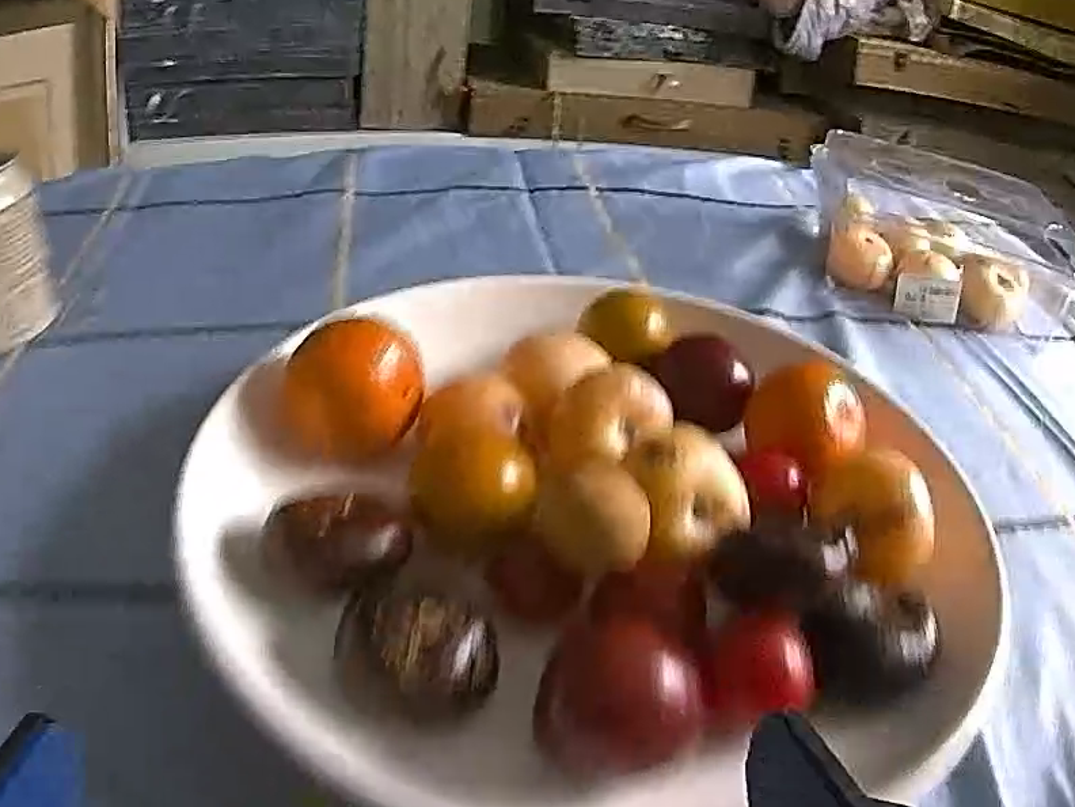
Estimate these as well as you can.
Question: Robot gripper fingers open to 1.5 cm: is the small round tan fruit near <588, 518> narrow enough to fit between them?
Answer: no

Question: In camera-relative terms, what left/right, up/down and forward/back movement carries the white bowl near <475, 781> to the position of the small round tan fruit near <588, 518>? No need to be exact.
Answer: right 3 cm, up 6 cm and forward 2 cm

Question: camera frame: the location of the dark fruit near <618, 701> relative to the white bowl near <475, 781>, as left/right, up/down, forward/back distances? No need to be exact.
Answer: right 3 cm, up 2 cm and back 1 cm

